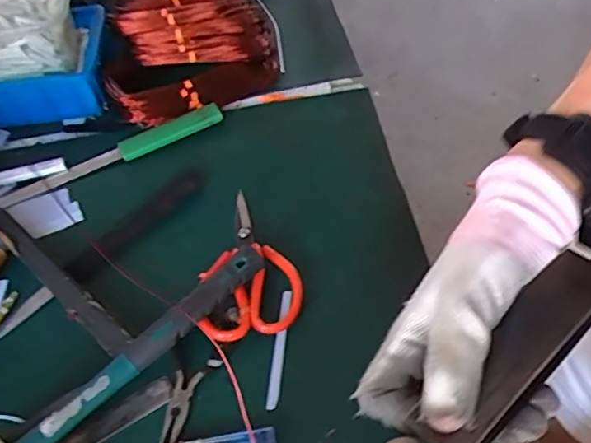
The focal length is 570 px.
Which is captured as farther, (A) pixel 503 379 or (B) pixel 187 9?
(B) pixel 187 9

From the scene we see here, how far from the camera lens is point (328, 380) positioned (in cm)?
47.3

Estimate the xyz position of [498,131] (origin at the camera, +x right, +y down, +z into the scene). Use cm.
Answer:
(65.6, -29.1, 180.8)

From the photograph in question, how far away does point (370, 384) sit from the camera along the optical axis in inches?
11.15

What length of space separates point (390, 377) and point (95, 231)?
14.58 inches

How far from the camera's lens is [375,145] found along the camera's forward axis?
61.3cm

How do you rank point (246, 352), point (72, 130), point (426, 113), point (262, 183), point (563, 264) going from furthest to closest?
1. point (426, 113)
2. point (72, 130)
3. point (262, 183)
4. point (246, 352)
5. point (563, 264)

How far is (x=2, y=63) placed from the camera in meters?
0.613

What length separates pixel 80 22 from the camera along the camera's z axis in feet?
2.242

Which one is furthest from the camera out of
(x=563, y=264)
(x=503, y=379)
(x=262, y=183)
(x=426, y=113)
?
(x=426, y=113)

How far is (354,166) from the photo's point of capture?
0.605 m

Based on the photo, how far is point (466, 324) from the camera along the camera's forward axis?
248 millimetres

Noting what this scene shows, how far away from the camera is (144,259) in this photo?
563 millimetres

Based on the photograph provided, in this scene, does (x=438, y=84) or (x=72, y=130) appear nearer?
(x=72, y=130)

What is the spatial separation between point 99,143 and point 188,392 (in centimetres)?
31.0

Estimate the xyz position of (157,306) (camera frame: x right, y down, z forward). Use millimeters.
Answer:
(-134, 83, 562)

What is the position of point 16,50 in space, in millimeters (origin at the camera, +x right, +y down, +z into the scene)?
(-280, -172, 603)

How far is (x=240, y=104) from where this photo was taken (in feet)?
2.195

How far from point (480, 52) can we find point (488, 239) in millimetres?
1855

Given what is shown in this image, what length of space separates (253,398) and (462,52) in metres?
1.761

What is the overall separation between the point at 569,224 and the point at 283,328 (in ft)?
0.874

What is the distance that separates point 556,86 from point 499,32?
0.927 feet
